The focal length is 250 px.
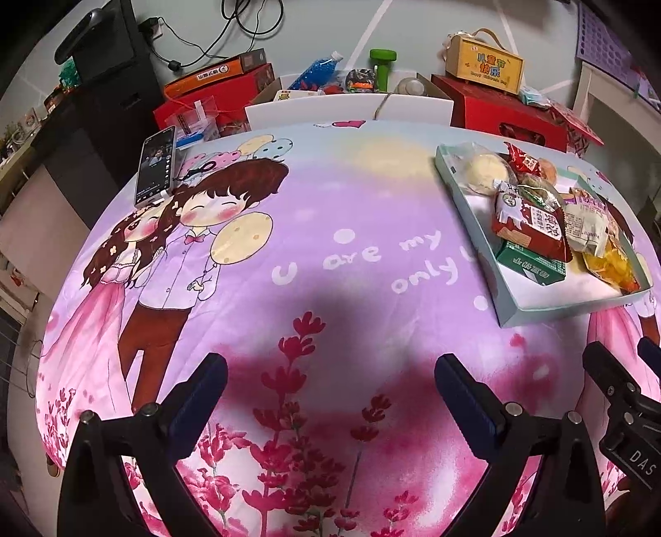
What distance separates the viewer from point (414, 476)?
0.12 meters

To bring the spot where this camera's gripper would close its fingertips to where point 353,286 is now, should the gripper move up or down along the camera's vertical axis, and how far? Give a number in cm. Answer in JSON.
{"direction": "up", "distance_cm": 3.3}

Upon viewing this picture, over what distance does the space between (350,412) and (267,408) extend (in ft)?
0.18

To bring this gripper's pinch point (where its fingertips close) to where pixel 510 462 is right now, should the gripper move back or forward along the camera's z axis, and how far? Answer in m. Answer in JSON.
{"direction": "back", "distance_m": 0.089}

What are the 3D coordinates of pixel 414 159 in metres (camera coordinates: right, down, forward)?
(0.111, -0.163, 0.291)

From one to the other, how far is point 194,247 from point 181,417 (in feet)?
0.70

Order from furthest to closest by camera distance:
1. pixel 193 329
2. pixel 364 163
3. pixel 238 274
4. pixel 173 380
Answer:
1. pixel 364 163
2. pixel 238 274
3. pixel 193 329
4. pixel 173 380

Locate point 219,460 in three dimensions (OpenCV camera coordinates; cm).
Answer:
(-7.6, 12.2, 13.1)

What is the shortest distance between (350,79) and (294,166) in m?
0.45

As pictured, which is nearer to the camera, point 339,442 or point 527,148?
point 339,442

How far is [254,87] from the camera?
0.44 meters

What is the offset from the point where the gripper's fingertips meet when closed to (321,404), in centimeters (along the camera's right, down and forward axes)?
(-0.5, 4.3, 2.1)

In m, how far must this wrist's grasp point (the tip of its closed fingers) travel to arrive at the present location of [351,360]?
0.04

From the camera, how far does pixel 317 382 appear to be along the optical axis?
6.31 inches

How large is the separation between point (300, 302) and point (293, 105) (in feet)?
1.33

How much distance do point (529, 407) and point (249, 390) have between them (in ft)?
0.68

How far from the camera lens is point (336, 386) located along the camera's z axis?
0.16 meters

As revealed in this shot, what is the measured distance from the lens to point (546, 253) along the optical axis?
0.16 m

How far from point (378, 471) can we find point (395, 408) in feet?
0.14

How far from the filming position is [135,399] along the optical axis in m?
0.16

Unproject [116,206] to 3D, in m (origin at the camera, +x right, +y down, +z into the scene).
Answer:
(-0.382, -0.140, 0.321)

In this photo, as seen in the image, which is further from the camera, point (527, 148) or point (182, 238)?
point (527, 148)

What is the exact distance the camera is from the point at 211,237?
0.792ft

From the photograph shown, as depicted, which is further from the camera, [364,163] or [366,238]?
[364,163]

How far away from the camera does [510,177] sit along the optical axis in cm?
21.5

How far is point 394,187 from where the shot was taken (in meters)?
0.26

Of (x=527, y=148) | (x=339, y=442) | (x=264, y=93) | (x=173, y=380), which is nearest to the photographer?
(x=339, y=442)
